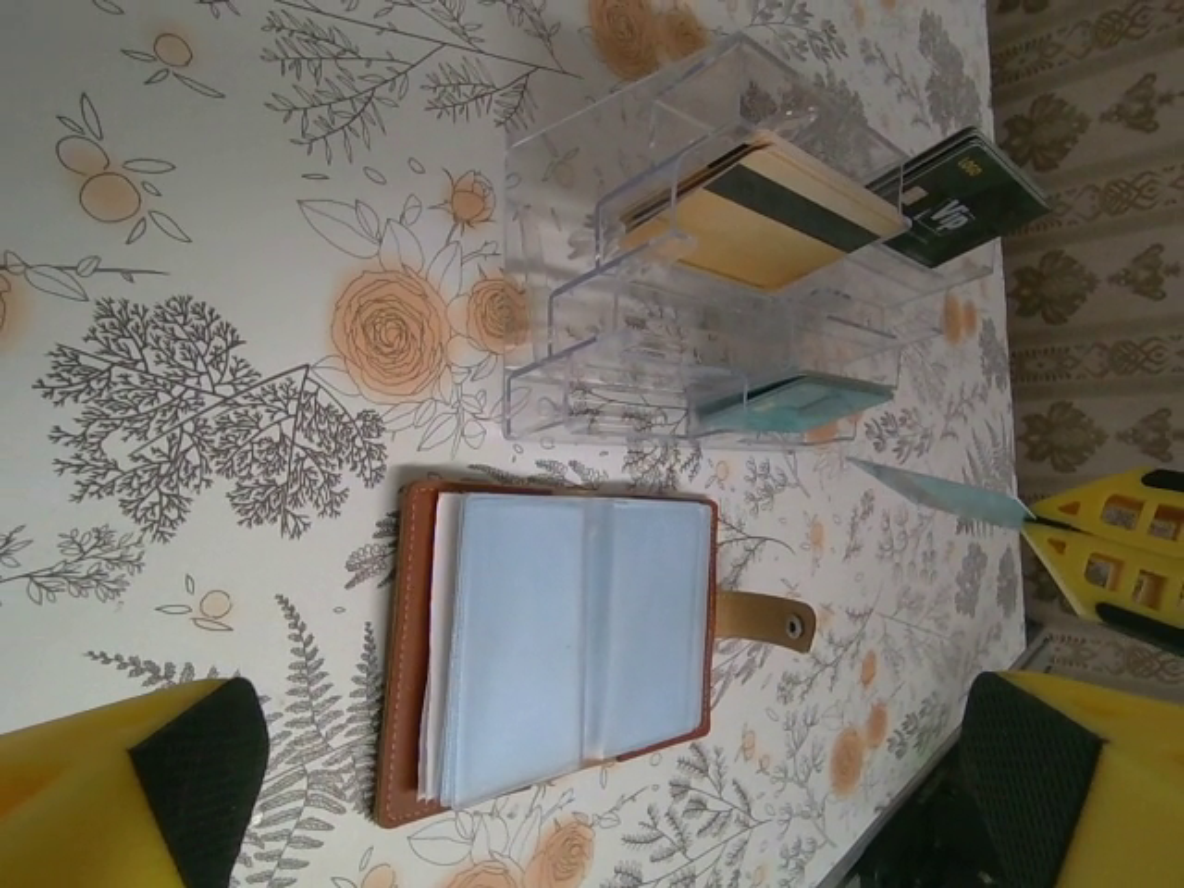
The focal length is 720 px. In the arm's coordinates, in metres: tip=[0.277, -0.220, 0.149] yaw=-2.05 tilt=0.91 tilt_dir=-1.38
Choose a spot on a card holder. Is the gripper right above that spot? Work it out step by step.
Card holder: at (574, 648)
Where the gripper would land: (245, 603)
Error right in the image ≈ 0.107 m
Error up in the image ≈ -0.027 m
Image right, in the arm's axes = (cos(yaw), sin(yaw)) = (cos(-2.05), sin(-2.05)) = (-0.461, -0.887)
Image up, in the arm's axes = (-sin(yaw), cos(yaw)) = (0.887, -0.461)
Move = error right * image right + error up * image up = 0.107 * (-0.461, -0.887) + (-0.027) * (0.887, -0.461) = (-0.073, -0.082) m
Target = tip + move = (0.277, -0.220) + (-0.073, -0.082) = (0.204, -0.302) m
Distance to move = sqrt((-0.073)^2 + (-0.082)^2) = 0.110 m
Lined up (within 0.02 m)? 0.110 >= 0.02, so no
